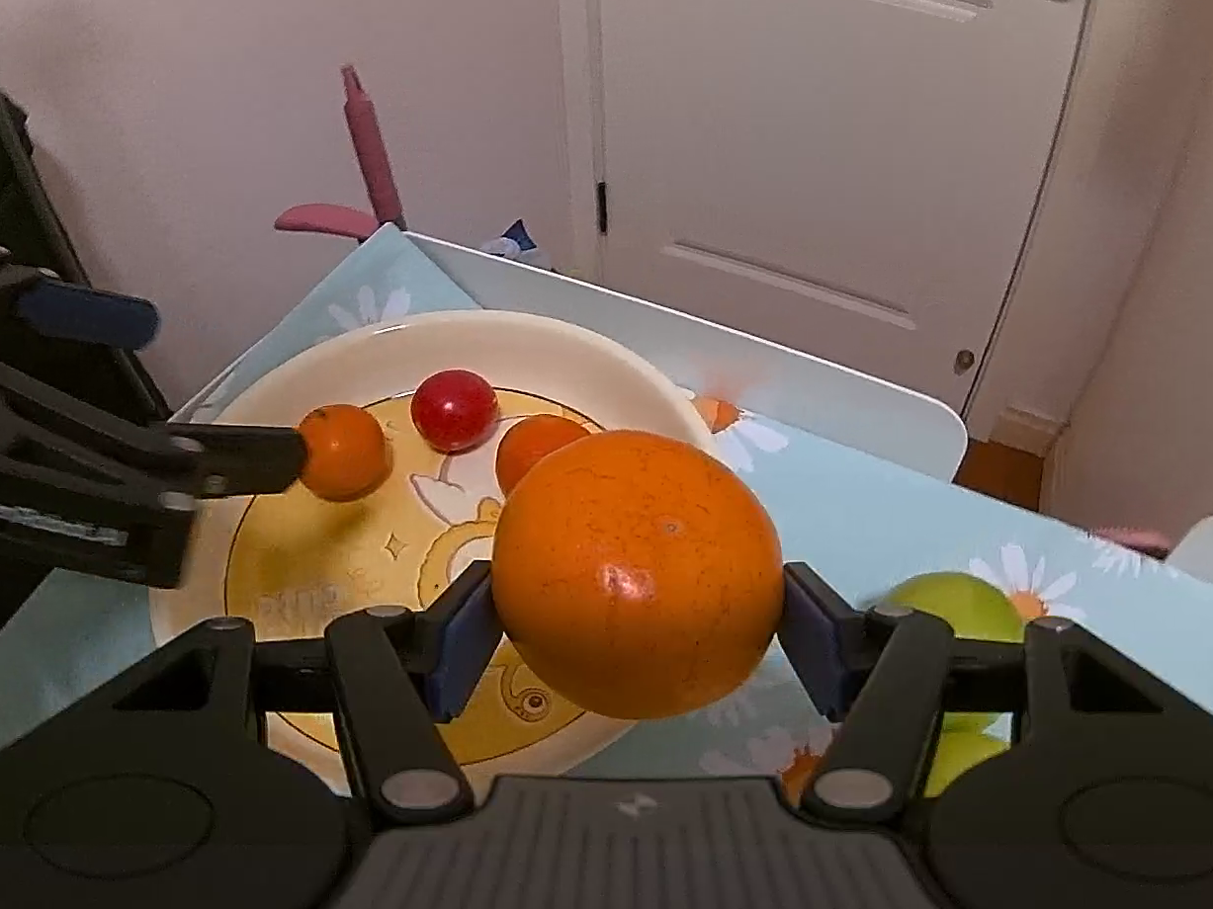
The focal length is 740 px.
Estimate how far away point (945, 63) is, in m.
0.917
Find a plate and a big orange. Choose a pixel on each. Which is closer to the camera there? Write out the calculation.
Plate: at (286, 562), depth ≈ 24.6 cm
Big orange: at (637, 562), depth ≈ 11.5 cm
Depths: 11.5 < 24.6
Answer: big orange
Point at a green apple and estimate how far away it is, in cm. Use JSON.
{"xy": [967, 603], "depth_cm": 18.8}
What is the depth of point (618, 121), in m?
1.254
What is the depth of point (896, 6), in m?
0.898
